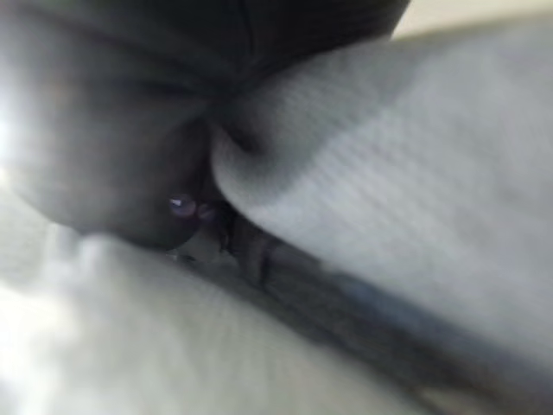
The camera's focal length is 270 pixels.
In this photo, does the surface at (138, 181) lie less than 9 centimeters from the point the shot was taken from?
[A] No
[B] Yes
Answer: B
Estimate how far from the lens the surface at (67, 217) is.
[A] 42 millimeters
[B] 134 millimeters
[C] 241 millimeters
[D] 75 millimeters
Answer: D
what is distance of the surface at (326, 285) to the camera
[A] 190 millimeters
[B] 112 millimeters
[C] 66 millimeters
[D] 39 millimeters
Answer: C
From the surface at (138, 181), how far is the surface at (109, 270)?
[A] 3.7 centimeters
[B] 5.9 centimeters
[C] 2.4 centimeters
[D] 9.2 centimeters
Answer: C
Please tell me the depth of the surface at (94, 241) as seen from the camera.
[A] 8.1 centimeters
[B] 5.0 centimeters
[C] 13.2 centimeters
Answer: A
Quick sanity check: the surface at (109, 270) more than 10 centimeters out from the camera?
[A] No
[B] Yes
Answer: A
